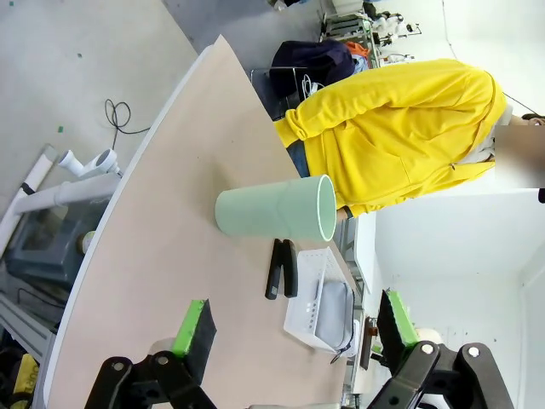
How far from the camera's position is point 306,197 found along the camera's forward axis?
0.37 meters

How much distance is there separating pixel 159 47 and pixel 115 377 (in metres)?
1.73

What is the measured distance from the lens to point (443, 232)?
2.76 metres

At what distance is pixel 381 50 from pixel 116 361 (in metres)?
5.80

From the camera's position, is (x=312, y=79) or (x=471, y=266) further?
(x=471, y=266)

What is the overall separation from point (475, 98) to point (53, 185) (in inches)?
55.02

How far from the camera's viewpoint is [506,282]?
304.5 cm

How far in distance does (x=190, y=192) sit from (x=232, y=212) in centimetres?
6.6

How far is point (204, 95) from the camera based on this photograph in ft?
1.40

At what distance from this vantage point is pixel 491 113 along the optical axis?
679 millimetres

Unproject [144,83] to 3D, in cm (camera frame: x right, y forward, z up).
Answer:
(-66.0, 131.3, 67.1)

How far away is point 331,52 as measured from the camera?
2.04 meters

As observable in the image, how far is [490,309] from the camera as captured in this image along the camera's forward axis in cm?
302.7

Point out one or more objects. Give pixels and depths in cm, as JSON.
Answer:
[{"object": "cup", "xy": [277, 207], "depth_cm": 38.9}]

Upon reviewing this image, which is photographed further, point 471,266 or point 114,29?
point 471,266

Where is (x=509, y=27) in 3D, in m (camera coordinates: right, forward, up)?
(3.889, 3.346, 3.231)

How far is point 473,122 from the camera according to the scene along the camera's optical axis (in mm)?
707

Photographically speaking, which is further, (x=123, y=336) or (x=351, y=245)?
(x=351, y=245)
